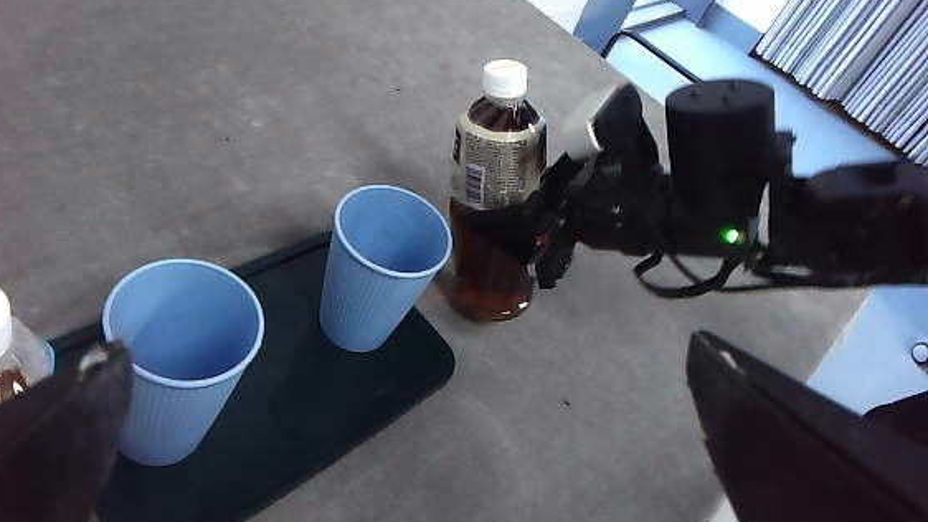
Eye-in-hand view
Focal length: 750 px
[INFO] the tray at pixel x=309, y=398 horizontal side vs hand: left
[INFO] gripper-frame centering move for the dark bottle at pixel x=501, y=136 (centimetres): right by 6, then down by 9
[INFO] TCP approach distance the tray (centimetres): 33
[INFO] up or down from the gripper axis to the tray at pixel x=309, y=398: down
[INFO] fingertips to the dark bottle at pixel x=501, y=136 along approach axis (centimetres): 40
